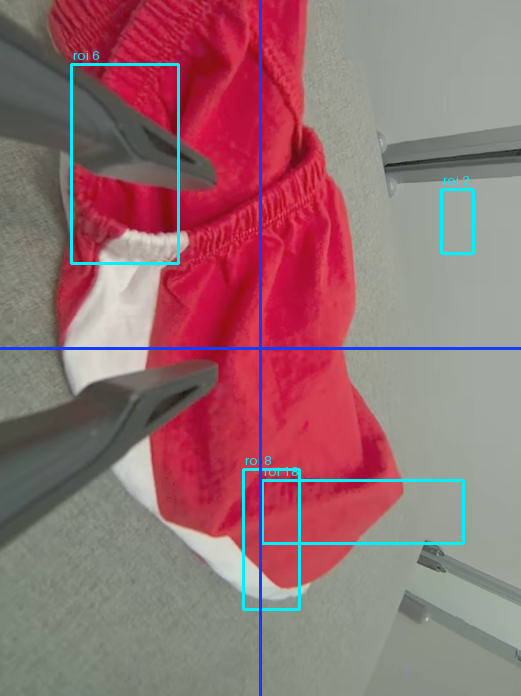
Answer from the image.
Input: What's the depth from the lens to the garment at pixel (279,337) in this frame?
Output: Around 17.5 cm
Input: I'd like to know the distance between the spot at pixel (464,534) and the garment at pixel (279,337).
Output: Around 109.8 cm
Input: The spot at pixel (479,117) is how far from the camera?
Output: Around 50.1 cm
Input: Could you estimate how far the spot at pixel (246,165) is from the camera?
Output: Around 13.9 cm
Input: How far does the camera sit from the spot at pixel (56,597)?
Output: Around 18.4 cm
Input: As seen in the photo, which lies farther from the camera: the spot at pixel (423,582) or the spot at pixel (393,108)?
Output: The spot at pixel (423,582)
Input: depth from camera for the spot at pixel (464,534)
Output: Around 106.7 cm
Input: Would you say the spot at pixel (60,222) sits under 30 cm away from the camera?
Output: Yes
